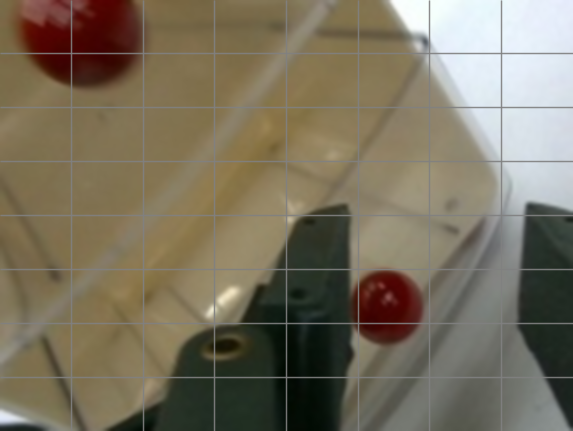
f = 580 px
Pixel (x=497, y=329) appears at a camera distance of 0.170 metres.
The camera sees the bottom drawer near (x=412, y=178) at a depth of 0.212 metres.
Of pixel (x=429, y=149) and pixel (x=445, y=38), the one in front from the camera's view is pixel (x=429, y=149).
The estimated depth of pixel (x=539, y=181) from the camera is 0.194 metres.
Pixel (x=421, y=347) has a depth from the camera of 0.182 metres.
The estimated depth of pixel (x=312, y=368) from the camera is 0.077 metres.
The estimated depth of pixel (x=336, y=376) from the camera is 0.083 metres.
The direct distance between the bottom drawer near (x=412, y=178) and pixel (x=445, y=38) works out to 0.120 metres.
